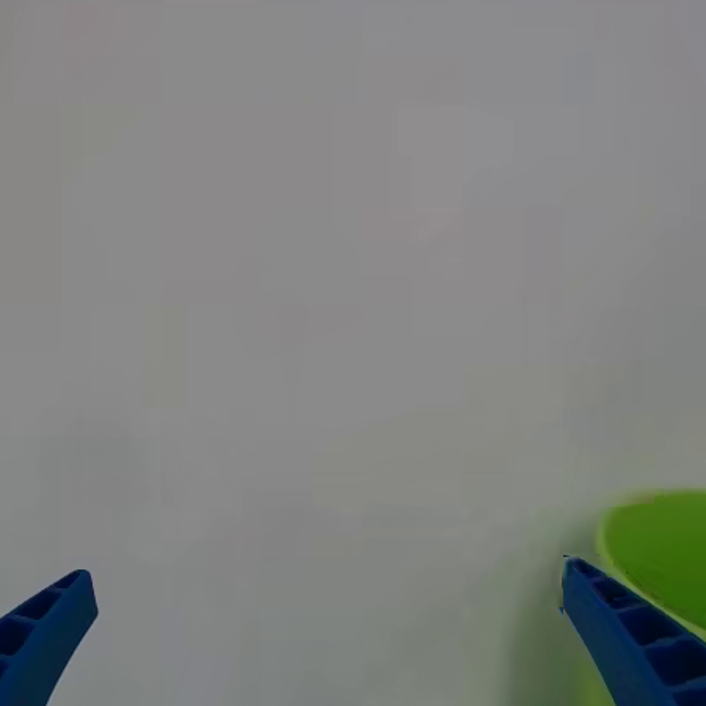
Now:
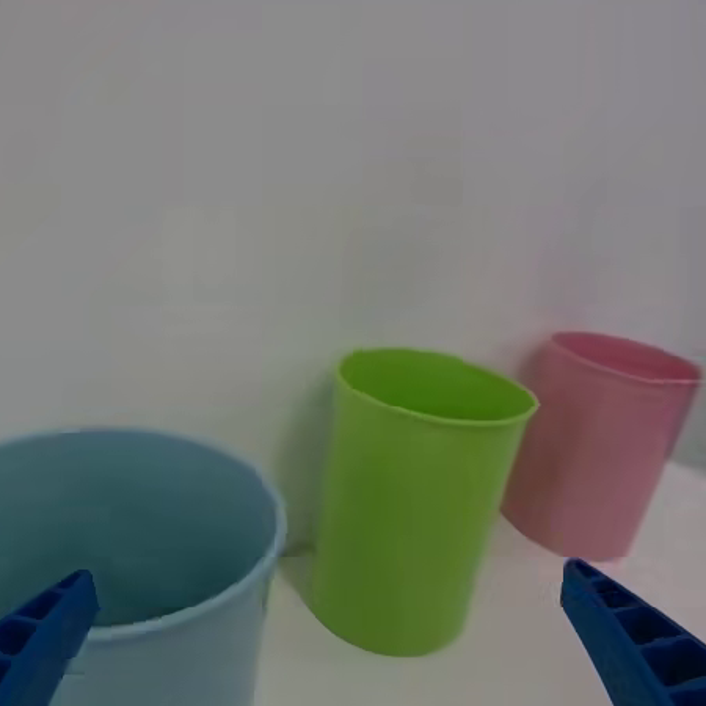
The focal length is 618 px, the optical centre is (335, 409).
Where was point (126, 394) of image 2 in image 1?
[314, 592]
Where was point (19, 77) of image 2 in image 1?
[169, 232]
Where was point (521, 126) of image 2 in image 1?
out of view
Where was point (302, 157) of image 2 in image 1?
[537, 265]
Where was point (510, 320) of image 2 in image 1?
out of view
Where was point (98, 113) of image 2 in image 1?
[267, 258]
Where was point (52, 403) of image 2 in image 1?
[225, 614]
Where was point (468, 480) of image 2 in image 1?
out of view
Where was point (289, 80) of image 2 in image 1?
[518, 167]
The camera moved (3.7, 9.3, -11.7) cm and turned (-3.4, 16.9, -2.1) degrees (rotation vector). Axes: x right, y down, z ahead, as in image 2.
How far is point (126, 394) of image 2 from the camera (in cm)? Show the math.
In image 1: (314, 592)
Lens distortion: small
Corrected for the turn = (314, 592) rotated by (3.4, -16.9, 2.1) degrees = (119, 557)
Parallax in y = 557 - 394 = 163 px
Pixels from centre = 557 - 409 = 148 px
Depth = (focal length * move down - pixels from centre * move ahead) / parallax = (618 * 9.3 - 148 * (-11.7)) / 163 = (5747.4 - (-1731.6)) / 163 = 7479 / 163 = 45.9 cm
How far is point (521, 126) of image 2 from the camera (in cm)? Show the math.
In image 1: out of view, so can't triangulate
Estimated depth ≈ 56.7 cm
